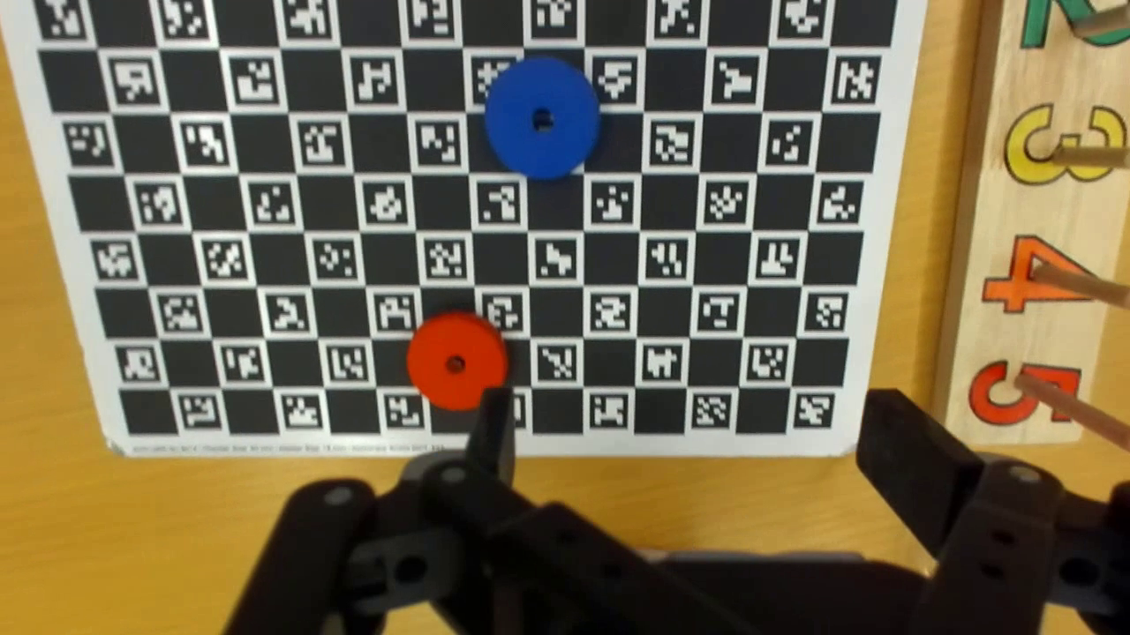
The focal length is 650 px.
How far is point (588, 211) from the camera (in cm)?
22.9
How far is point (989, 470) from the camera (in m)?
0.118
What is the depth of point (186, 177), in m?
0.225
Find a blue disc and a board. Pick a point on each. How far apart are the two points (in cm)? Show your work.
Blue disc: pixel (543, 108), depth ≈ 21.0 cm
Board: pixel (292, 210), depth ≈ 22.9 cm
Gap in the image plane ≈ 9.4 cm
Depth gap = 22.9 - 21.0 = 1.9 cm
Straight-line distance = sqrt(gap in the image plane^2 + depth gap^2) = sqrt(9.4^2 + 1.9^2) = 9.6 cm
